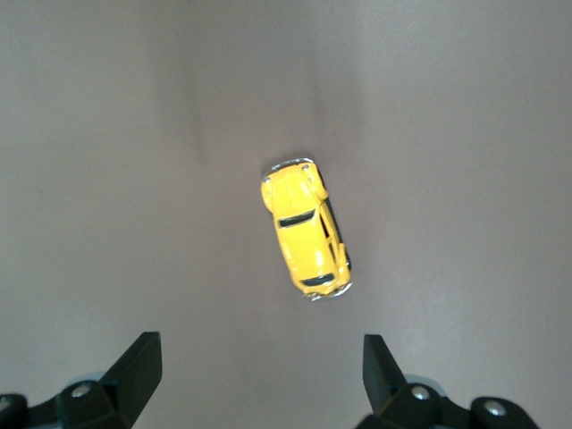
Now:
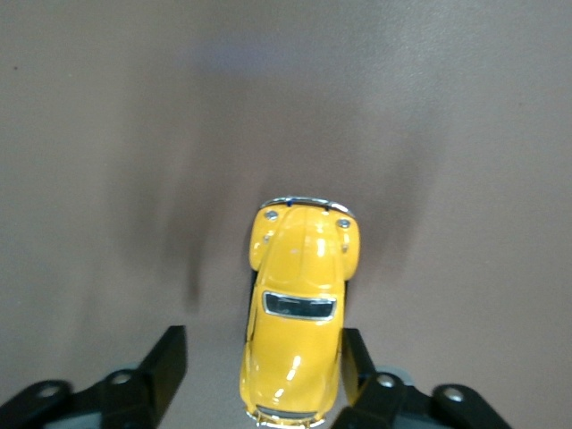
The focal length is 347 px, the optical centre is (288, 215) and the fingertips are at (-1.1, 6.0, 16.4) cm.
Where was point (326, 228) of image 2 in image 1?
[296, 173]
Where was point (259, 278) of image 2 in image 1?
[274, 214]
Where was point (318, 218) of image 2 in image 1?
[290, 170]
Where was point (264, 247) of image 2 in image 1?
[270, 197]
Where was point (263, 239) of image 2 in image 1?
[267, 194]
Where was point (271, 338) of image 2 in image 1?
[290, 239]
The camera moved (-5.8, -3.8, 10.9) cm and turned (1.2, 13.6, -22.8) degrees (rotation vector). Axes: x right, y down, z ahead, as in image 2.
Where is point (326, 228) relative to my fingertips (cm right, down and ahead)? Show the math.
Same point in image 1: (296, 173)
Lens distortion: small
With the camera's turn undone = (296, 173) rotated by (-1.2, -13.6, 22.8) degrees = (229, 170)
Parallax in x = 229 - 326 = -97 px
Pixels from centre = 229 - 288 = -59 px
Depth = (focal length · move right - pixels from centre · move ahead) / parallax = (347 · (-5.8) - (-59) · 10.9) / (-97) = (-2012.6 - (-643.1)) / (-97) = -1369.5 / (-97) = 14.1 cm
Right of the camera = (x - centre x) · depth / focal length = (326 - 288) · 14.1 / 347 = 1.5 cm
Down from the camera = (y - centre y) · depth / focal length = (228 - 215) · 14.1 / 347 = 0.5 cm
From the fingertips = (right, down, depth) - fingertips = (1.5, 0.5, 14.1) - (-1.1, 6.0, 16.4) = (2.6, -5.5, -2.3) cm
If I closed now, would that point be between the fingertips? no
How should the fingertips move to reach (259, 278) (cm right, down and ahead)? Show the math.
Same point in image 1: (274, 214)
Lens distortion: small
With the camera's turn undone = (274, 214) rotated by (-1.2, -13.6, 22.8) degrees = (191, 199)
Parallax in y = 199 - 278 = -79 px
Pixels from centre = 199 - 215 = -16 px
Depth = (focal length · move down - pixels from centre · move ahead) / parallax = (347 · (-3.8) - (-16) · 10.9) / (-79) = (-1318.6 - (-174.4)) / (-79) = -1144.2 / (-79) = 14.5 cm
Right of the camera = (x - centre x) · depth / focal length = (259 - 288) · 14.5 / 347 = -1.2 cm
Down from the camera = (y - centre y) · depth / focal length = (278 - 215) · 14.5 / 347 = 2.6 cm
From the fingertips = (right, down, depth) - fingertips = (-1.2, 2.6, 14.5) - (-1.1, 6.0, 16.4) = (-0.1, -3.4, -1.9) cm
If I closed now, would that point be between the fingertips? no
